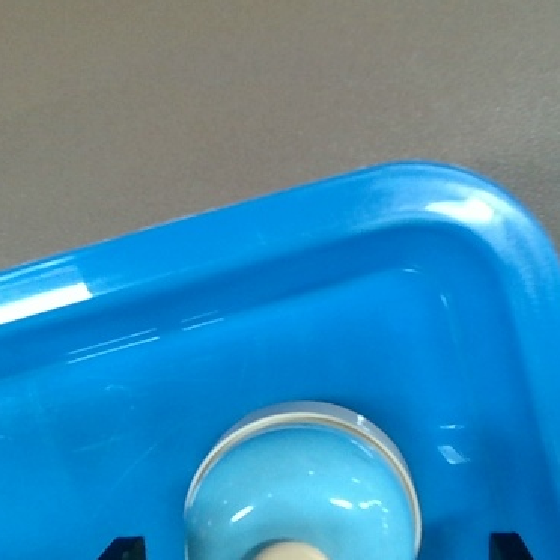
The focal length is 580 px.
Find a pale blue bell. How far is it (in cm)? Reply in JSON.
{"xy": [303, 551], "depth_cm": 12.4}
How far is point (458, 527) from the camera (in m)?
0.167
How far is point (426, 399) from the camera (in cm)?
16.3
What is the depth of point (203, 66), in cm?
15.7
